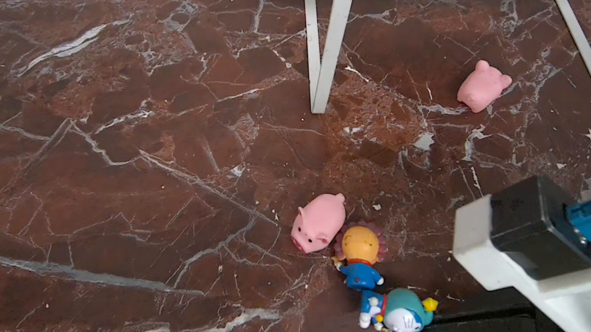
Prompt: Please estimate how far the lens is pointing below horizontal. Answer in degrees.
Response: 65°

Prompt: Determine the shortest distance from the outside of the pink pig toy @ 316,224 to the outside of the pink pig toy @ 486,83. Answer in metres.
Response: 0.15 m

